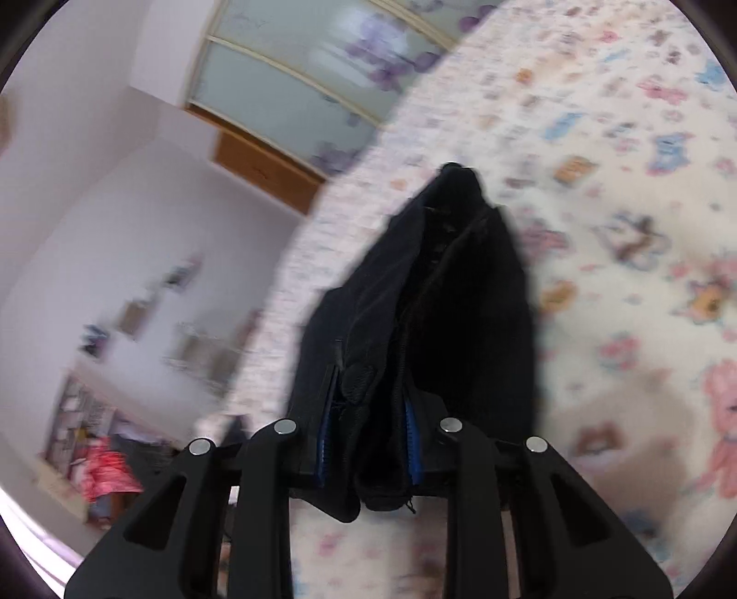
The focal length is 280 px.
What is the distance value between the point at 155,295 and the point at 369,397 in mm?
2838

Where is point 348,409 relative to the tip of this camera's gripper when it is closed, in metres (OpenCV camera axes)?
(-0.008, 0.003, -0.033)

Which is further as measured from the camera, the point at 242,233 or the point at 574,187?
the point at 242,233

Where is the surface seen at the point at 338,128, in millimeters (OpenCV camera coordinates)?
(-233, -1378, 1975)

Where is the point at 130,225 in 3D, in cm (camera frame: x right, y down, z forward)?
(-249.1, -78.6, 211.7)

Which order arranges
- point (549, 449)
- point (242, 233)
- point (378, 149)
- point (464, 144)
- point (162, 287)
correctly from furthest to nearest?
point (242, 233) > point (162, 287) > point (378, 149) > point (464, 144) > point (549, 449)

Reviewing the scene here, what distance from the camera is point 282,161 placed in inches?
88.41

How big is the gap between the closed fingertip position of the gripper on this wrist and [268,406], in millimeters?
511

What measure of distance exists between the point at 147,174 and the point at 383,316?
380.5 cm

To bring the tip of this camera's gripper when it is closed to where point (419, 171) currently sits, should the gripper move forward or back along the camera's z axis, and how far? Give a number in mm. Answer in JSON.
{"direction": "forward", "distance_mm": 268}

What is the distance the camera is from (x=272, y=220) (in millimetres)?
3274

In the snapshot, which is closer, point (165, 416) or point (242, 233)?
point (165, 416)

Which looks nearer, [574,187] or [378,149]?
[574,187]

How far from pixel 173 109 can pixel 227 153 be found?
3.386 ft

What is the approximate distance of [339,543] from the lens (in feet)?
0.505

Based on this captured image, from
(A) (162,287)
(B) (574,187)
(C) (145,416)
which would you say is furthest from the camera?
(A) (162,287)

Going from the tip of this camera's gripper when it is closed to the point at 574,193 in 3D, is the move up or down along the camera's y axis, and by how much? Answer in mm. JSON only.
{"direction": "up", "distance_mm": 104}

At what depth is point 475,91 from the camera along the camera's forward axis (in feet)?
1.281

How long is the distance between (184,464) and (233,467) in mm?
15

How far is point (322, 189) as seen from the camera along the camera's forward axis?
2464mm

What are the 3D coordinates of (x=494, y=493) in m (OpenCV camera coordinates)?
(0.030, 0.045, 0.050)

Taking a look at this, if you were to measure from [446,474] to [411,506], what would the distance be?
0.111m

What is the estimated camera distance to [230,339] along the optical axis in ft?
7.951

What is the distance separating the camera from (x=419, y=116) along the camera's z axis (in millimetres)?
715

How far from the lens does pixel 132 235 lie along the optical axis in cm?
211.4

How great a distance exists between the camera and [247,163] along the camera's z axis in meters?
2.965
